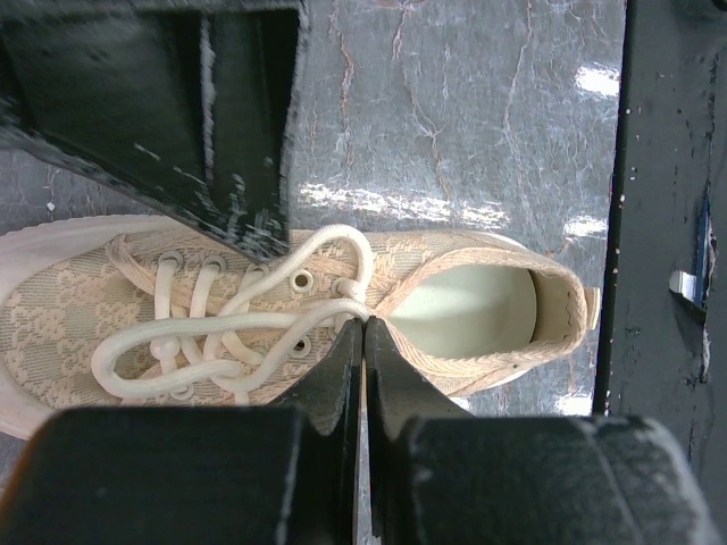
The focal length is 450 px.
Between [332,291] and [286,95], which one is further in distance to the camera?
[332,291]

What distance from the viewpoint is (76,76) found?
0.085m

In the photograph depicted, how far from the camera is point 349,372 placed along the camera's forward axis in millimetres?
98

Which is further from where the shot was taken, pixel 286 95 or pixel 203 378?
pixel 203 378

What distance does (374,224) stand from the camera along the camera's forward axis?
0.232 metres

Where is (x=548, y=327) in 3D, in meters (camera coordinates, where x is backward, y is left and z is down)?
(-0.186, -0.074, 0.022)

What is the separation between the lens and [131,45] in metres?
0.089

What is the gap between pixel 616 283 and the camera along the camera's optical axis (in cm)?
26.5

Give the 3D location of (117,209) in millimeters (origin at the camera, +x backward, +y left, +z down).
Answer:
(-204, 117, -30)

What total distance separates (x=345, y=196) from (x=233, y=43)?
12.9cm

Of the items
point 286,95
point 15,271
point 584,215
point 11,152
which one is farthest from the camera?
point 584,215

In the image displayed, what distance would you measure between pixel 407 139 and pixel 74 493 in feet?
0.747

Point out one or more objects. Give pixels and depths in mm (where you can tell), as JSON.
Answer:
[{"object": "white lace", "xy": [170, 341]}, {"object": "shoe", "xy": [69, 308], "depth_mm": 160}]

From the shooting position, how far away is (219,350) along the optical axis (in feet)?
0.515

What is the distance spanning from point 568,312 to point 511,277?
0.038 meters

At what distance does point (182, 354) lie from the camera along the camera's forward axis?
15.8 centimetres

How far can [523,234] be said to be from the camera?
0.825 ft

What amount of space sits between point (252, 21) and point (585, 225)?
0.224 metres
